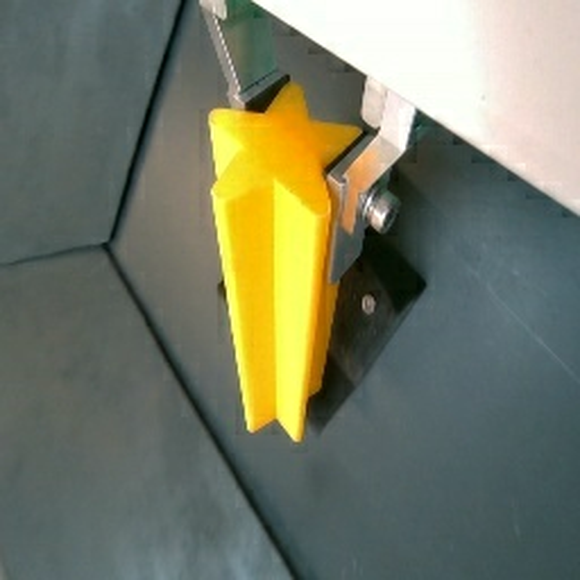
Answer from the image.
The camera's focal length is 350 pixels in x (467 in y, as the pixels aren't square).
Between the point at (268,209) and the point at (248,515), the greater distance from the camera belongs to the point at (248,515).
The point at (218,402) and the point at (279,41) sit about 25.5 cm from each other.
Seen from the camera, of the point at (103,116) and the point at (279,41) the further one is the point at (103,116).
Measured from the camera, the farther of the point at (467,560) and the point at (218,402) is the point at (218,402).
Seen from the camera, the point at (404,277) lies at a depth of 22.0 cm.
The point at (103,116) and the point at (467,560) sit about 43.2 cm from each other.
